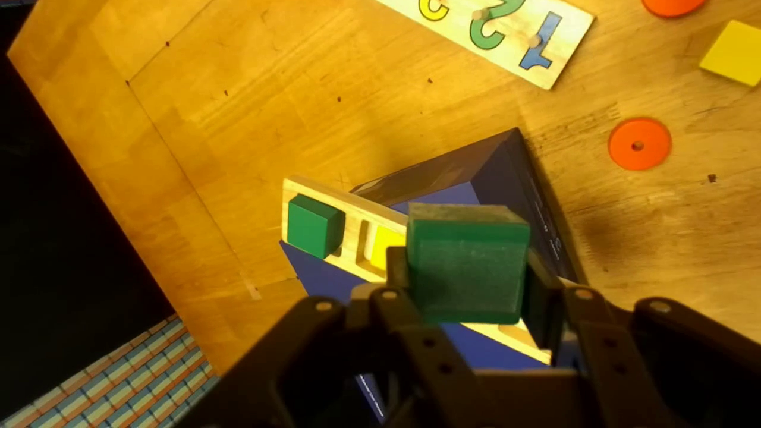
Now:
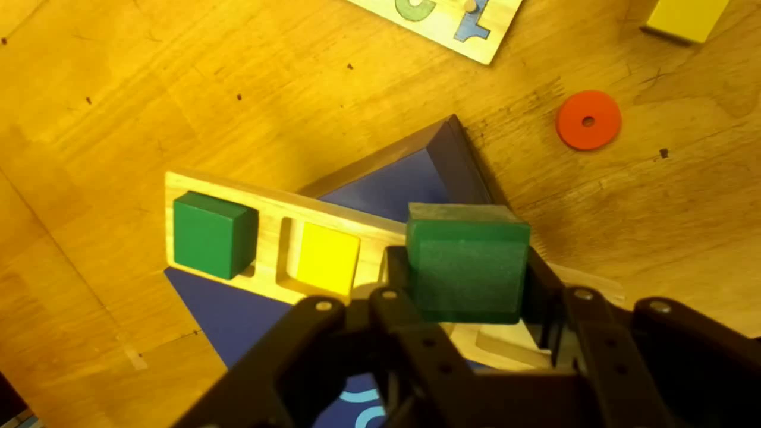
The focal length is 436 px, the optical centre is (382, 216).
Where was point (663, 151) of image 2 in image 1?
[712, 176]
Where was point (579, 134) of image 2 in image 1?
[628, 155]
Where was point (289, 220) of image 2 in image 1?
[366, 222]
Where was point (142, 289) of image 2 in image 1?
[259, 240]
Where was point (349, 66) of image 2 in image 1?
[429, 81]
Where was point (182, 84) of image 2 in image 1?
[295, 85]
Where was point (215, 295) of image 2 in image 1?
[313, 263]
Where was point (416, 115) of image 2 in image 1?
[483, 125]
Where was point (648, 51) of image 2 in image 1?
[705, 85]
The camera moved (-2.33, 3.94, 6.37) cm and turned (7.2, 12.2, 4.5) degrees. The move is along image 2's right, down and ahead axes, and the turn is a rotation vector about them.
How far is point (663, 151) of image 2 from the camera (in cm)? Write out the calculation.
Match in image 1: (712, 176)
Lens distortion: small
With the camera's turn undone = (712, 176) rotated by (-7.2, -12.2, -4.5) degrees = (582, 213)
Shift in x = 582 − 663 = -81 px
Pixels from centre = 582 − 382 = 200 px
Depth = (focal length × move right − pixels from centre × move ahead) / shift = (436 × (-2.33) − 200 × 6.37) / (-81) = (-1015.88 − 1274) / (-81) = -2289.88 / (-81) = 28.3 cm
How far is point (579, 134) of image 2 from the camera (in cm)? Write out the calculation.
Match in image 1: (628, 155)
Lens distortion: small
With the camera's turn undone = (628, 155) rotated by (-7.2, -12.2, -4.5) degrees = (512, 199)
Shift in x = 512 − 579 = -67 px
Pixels from centre = 512 − 382 = 130 px
Depth = (focal length × move right − pixels from centre × move ahead) / shift = (436 × (-2.33) − 130 × 6.37) / (-67) = (-1015.88 − 828.1) / (-67) = -1843.98 / (-67) = 27.5 cm
